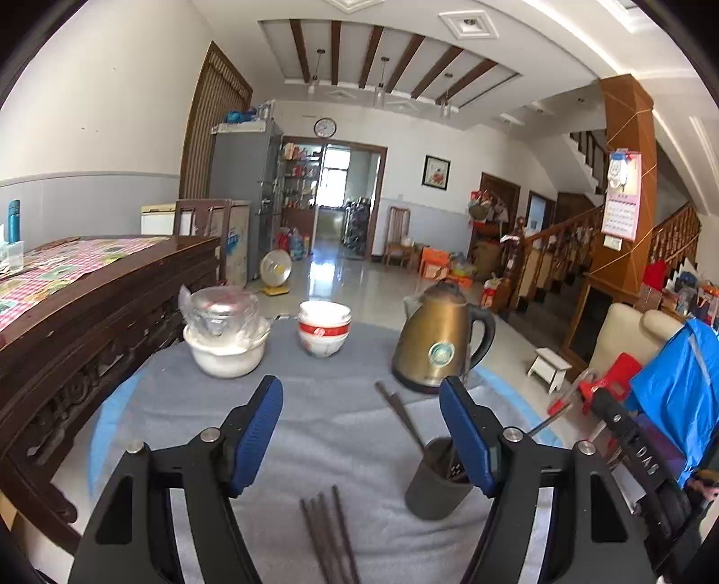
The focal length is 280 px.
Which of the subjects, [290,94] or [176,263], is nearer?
[176,263]

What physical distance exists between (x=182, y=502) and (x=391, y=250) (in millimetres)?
4529

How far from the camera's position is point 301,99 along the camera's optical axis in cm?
346.8

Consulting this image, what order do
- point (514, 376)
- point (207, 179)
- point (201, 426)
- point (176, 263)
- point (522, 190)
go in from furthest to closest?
point (522, 190)
point (207, 179)
point (514, 376)
point (176, 263)
point (201, 426)

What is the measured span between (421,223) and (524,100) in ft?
9.14

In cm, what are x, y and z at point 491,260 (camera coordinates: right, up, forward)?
(231.8, 84.5, 436.3)

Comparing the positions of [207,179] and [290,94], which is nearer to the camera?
[207,179]

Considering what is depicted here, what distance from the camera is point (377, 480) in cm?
33.8

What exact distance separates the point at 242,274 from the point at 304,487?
2.45 meters

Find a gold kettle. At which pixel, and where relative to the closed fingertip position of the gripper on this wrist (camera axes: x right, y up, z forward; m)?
[438, 344], offset (0.156, -0.034, 0.387)

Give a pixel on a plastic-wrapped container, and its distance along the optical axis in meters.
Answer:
(225, 330), 0.454 meters

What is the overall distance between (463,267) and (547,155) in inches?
119.01

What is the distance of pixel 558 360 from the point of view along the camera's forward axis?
160.9 centimetres

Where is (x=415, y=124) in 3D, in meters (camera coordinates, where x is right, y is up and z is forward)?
(0.976, 3.167, 3.899)

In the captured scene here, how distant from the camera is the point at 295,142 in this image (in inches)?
152.55

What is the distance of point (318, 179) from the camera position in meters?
4.18

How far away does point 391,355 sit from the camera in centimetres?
68.3

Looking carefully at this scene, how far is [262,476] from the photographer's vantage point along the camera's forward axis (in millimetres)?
313

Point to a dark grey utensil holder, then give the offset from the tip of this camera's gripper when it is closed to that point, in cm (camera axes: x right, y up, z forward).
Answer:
[434,483], offset (8.5, -16.0, 12.5)

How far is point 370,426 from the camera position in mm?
441

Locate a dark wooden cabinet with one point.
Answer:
[68, 315]
